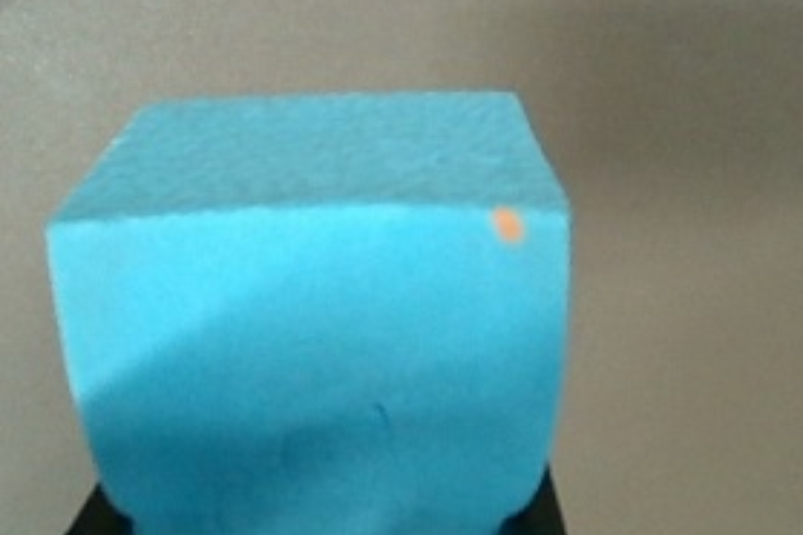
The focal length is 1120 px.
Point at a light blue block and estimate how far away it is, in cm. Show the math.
Position in the image: (312, 291)
Edges: (77, 398), (560, 385)
Size in the image = √((560 - 77)² + (398 - 385)²) = 483 px
Real size ≈ 5.5 cm
Depth = focal length × real size / size in the image = 1120 × 5.5 / 483 = 12.8 cm
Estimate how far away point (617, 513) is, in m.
0.30
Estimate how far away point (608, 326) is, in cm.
28.3
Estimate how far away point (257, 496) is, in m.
0.13
